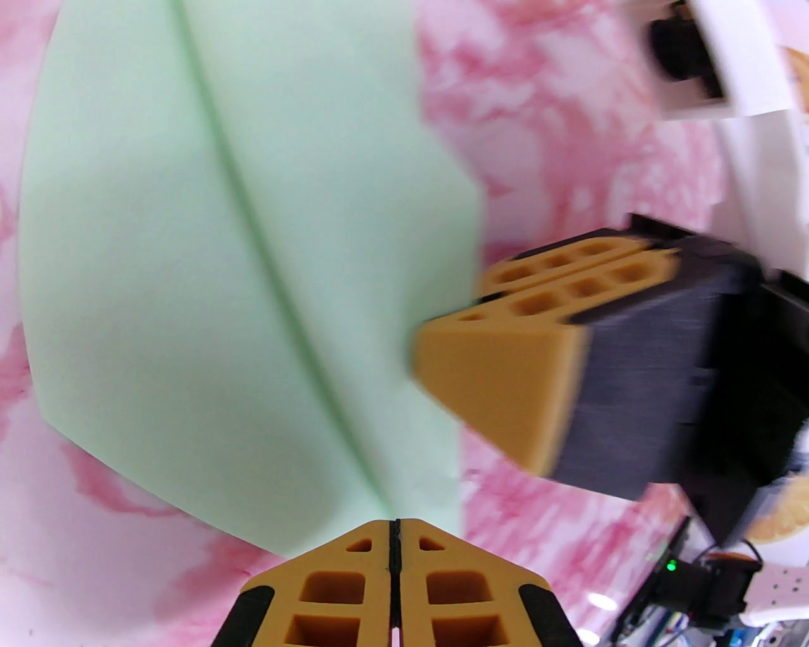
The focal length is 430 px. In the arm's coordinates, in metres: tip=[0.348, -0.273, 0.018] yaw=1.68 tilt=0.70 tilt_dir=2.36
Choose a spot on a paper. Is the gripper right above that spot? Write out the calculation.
Paper: at (220, 285)
Spot straight below the gripper: (341, 502)
Offset right in the picture ≈ -0.029 m
Offset up in the picture ≈ 0.054 m
Picture right, in the arm's axes = (cos(yaw), sin(yaw)) = (cos(1.68), sin(1.68)) = (-0.109, 0.994)
Picture up, in the arm's axes = (-sin(yaw), cos(yaw)) = (-0.994, -0.109)
Move = offset right × picture right + offset up × picture up = -0.029 × (-0.109, 0.994) + 0.054 × (-0.994, -0.109) = (-0.051, -0.035) m
New position = tip + move = (0.348, -0.273) + (-0.051, -0.035) = (0.297, -0.308) m
Length of the move = √((-0.051)² + (-0.035)²) = 0.062 m
Lined up (within 0.02 m)? 0.062 ≥ 0.02, so no
